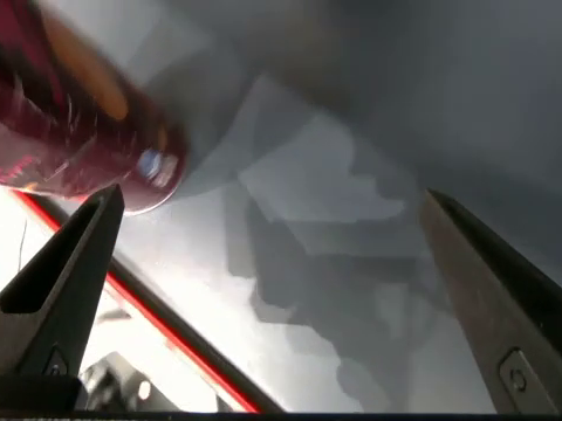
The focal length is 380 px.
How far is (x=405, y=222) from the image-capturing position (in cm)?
22.6

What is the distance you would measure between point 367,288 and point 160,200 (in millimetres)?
131

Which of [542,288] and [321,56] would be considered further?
[321,56]

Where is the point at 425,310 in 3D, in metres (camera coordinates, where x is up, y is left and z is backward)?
(-0.055, -0.079, -0.218)

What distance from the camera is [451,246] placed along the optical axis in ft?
0.36

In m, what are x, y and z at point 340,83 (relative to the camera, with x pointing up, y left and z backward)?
(0.078, -0.036, -0.239)

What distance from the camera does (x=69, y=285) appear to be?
81 mm

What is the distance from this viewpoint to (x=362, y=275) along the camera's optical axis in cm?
22.1

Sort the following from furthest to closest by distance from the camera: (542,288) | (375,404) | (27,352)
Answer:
(375,404)
(542,288)
(27,352)

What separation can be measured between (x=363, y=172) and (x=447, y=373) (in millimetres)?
119

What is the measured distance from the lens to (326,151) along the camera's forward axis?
23.3 centimetres

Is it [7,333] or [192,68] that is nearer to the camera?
[7,333]

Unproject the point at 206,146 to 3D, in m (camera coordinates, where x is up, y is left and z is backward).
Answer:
(0.040, 0.046, -0.234)

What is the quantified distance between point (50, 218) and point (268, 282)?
0.14 meters

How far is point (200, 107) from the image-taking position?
0.24 metres

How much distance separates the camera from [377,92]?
237mm

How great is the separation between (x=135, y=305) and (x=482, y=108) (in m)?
0.23

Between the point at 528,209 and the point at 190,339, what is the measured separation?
0.671ft

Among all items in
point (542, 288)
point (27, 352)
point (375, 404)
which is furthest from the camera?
point (375, 404)

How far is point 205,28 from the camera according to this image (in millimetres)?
246

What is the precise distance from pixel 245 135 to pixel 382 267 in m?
0.11

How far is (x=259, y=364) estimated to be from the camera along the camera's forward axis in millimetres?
214

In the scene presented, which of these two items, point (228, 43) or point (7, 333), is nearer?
point (7, 333)
